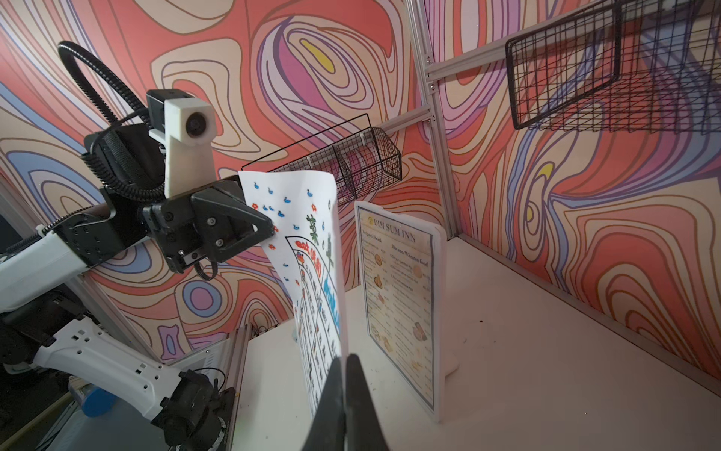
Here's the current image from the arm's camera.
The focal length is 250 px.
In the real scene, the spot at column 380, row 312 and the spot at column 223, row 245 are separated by 13.9 inches, point to point.
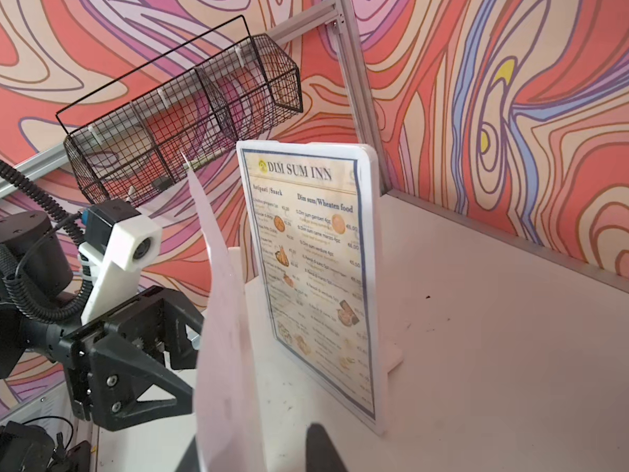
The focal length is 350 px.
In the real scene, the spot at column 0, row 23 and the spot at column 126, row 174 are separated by 10.4 inches, point to point.
